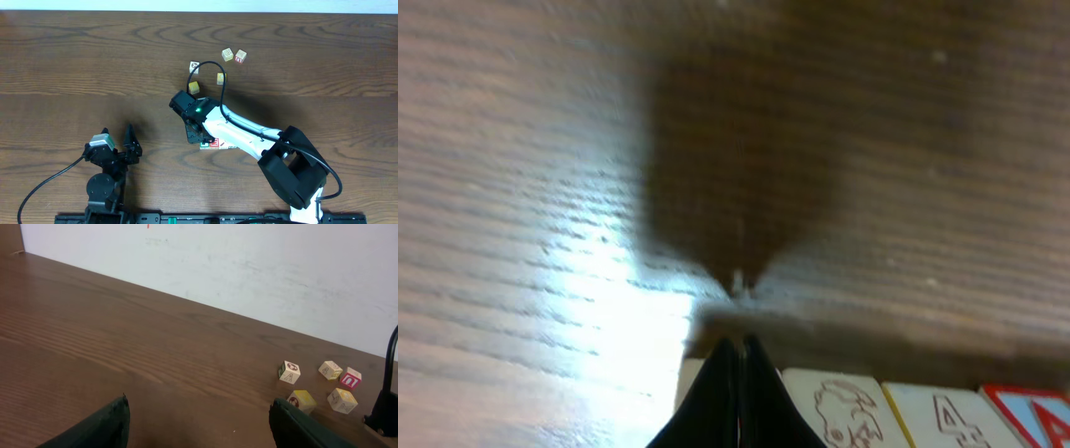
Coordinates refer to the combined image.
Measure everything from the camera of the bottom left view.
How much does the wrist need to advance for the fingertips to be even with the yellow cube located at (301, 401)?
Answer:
0.173 metres.
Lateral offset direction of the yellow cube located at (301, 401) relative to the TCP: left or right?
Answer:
Right.
